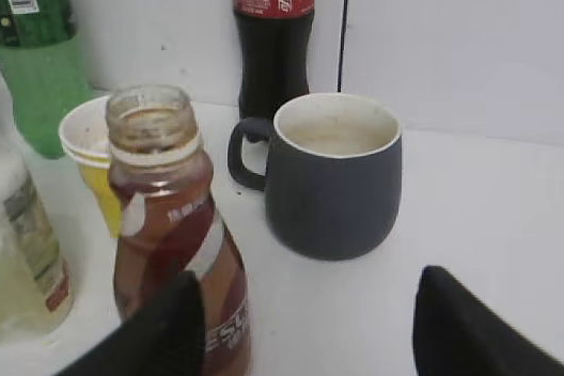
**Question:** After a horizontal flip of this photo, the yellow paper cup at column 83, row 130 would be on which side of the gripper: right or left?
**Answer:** right

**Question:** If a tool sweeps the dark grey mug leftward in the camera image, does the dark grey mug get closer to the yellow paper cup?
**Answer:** yes

